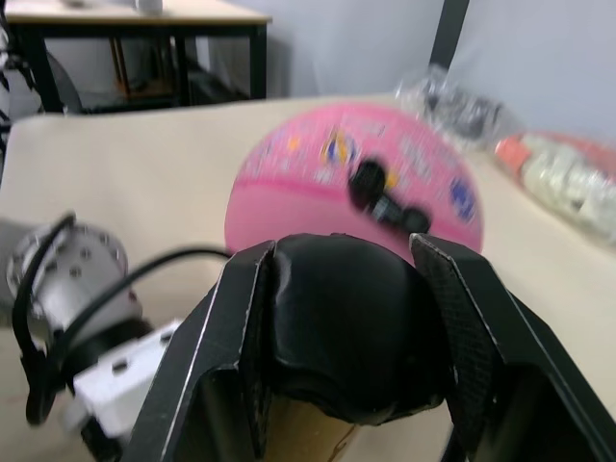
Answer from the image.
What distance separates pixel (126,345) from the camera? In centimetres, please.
Approx. 19.0 cm
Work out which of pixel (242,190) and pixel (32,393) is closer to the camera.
Pixel (32,393)
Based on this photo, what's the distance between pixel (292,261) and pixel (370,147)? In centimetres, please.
Approx. 15.4 cm
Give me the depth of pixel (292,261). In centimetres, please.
Approx. 7.7 cm
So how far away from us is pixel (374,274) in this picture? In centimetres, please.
Approx. 7.8 cm
